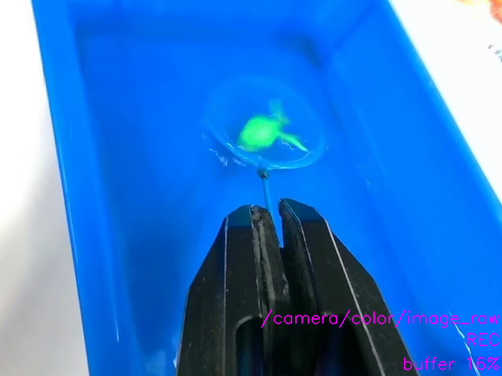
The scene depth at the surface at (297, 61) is 24.3 centimeters.
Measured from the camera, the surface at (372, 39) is 20.7 centimeters away.
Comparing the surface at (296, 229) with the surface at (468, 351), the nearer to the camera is the surface at (296, 229).
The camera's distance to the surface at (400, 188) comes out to 20.5 centimeters.
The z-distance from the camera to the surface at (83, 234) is 10.6 centimeters.
